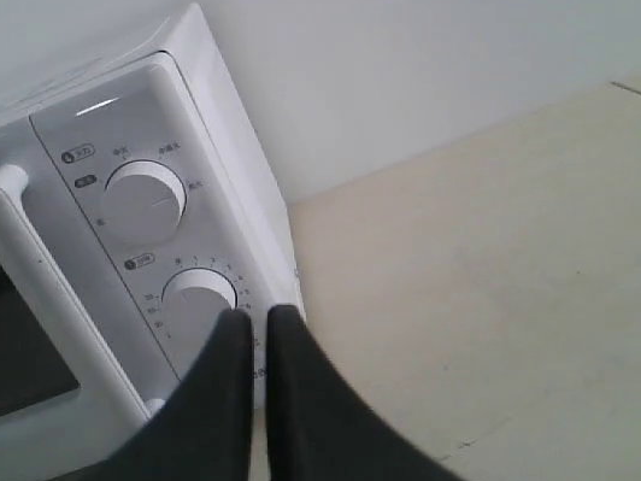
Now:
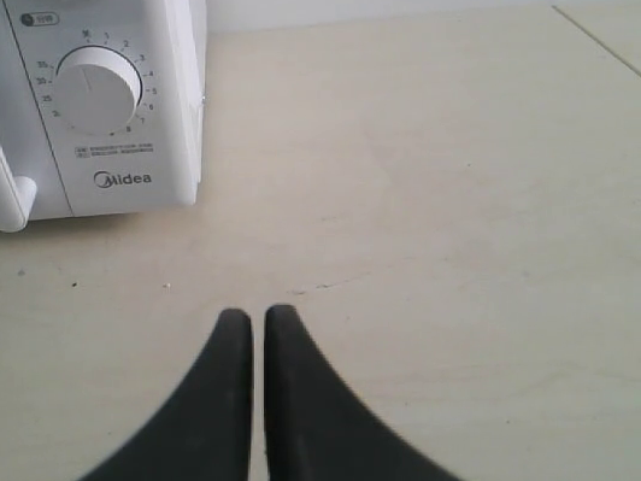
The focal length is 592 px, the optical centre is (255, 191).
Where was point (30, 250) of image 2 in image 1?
hidden
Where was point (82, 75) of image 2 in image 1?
[183, 298]
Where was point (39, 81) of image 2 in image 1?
[149, 312]
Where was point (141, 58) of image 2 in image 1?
[228, 268]
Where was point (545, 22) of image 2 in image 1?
[608, 100]
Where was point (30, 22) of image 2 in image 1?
[133, 266]
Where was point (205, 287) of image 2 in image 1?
hidden
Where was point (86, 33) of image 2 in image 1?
[178, 261]
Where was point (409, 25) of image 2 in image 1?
[472, 143]
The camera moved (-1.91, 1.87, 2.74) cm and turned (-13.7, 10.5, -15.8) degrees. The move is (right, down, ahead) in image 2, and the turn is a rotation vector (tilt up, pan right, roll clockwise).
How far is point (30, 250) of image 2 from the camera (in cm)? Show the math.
Same point in image 1: hidden, so can't triangulate
Estimated depth ≈ 40.0 cm
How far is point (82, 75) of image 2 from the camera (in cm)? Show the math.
Same point in image 1: (183, 298)
Lens distortion: small
Without the rotation = (183, 298) rotated by (13.7, -10.5, 15.8) degrees = (63, 118)
Shift in y = 118 − 75 = 43 px
Pixels from centre = 118 − 191 = -73 px
Depth = (focal length × move down − pixels from centre × move ahead) ÷ shift = (592 × 1.87 − (-73) × 2.74) ÷ 43 = (1107.04 − (-200.02)) ÷ 43 = 1307.06 ÷ 43 = 30.4 cm
